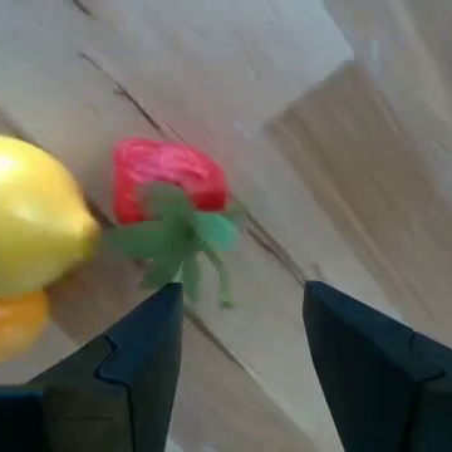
As seen in this image, should the gripper go up or down to move away from the strawberry at (166, 182)?
Answer:
down
In which horizontal direction in the image should the gripper be moved to increase its clearance from the strawberry at (166, 182)?
Answer:
right
